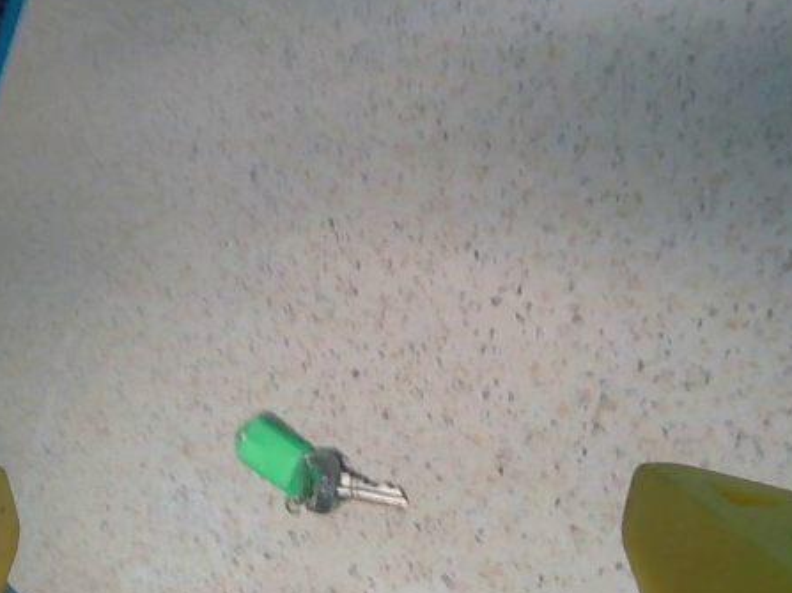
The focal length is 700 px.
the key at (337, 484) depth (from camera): 285 mm.
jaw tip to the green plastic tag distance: 228 mm.
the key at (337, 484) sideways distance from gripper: Right: 10 mm.
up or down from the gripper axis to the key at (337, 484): Down.
